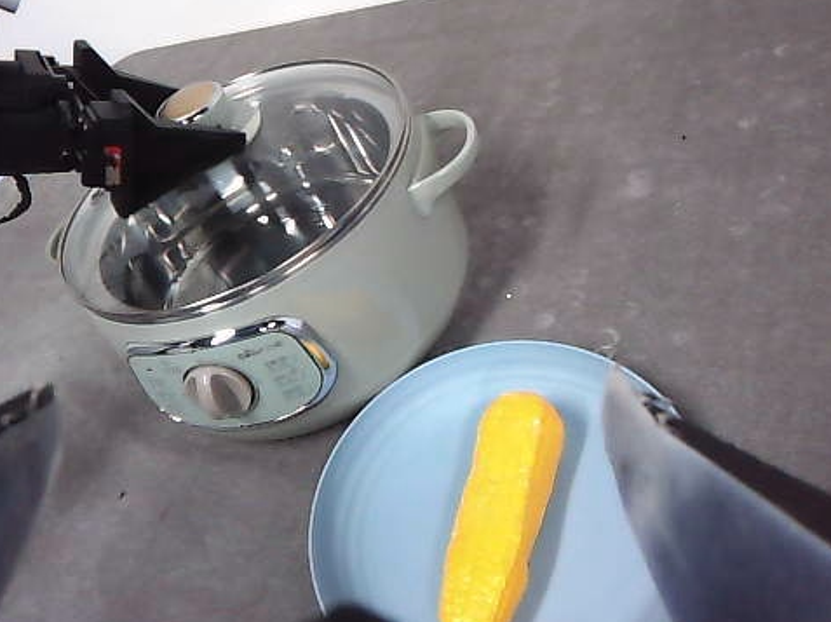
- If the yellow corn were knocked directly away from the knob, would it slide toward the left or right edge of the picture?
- Right.
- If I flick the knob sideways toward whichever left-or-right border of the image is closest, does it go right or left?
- Left.
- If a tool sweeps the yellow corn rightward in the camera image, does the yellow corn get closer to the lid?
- No.
